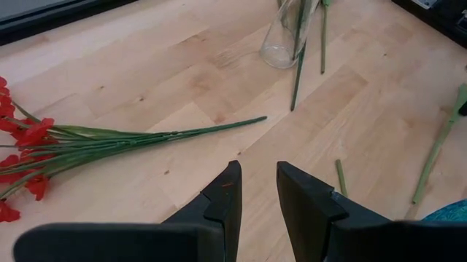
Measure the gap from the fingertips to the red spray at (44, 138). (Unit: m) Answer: around 0.230 metres
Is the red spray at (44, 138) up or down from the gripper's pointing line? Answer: down
